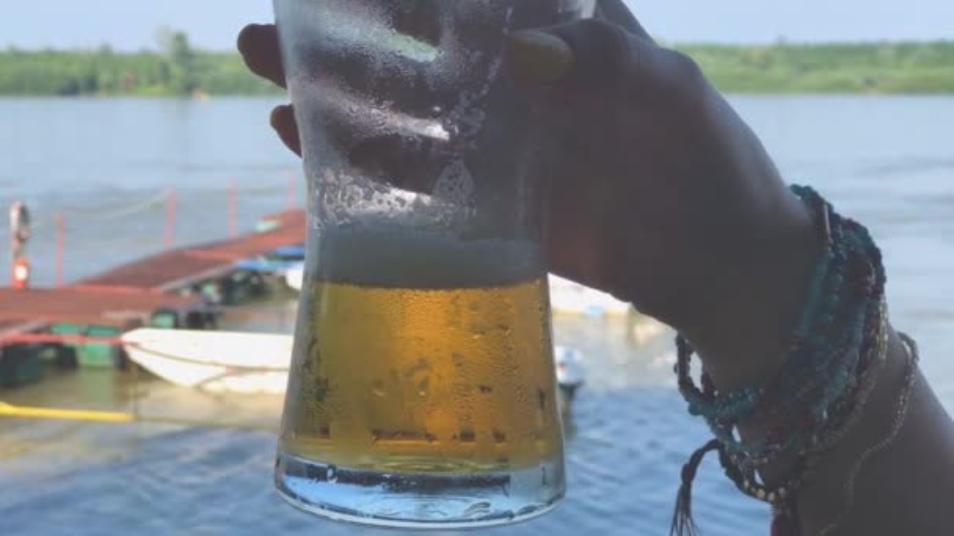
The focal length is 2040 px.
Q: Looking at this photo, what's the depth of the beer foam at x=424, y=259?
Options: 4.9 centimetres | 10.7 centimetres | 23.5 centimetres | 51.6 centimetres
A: 51.6 centimetres
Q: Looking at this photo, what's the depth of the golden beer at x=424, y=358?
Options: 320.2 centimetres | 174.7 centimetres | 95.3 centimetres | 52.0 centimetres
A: 52.0 centimetres
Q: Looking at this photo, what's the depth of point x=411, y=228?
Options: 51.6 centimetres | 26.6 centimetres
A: 51.6 centimetres
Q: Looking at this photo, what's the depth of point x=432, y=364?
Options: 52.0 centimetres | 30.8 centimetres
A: 52.0 centimetres
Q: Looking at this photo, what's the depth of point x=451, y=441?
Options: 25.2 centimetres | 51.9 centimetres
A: 51.9 centimetres
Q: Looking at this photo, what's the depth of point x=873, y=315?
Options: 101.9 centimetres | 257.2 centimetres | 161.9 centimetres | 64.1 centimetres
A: 64.1 centimetres
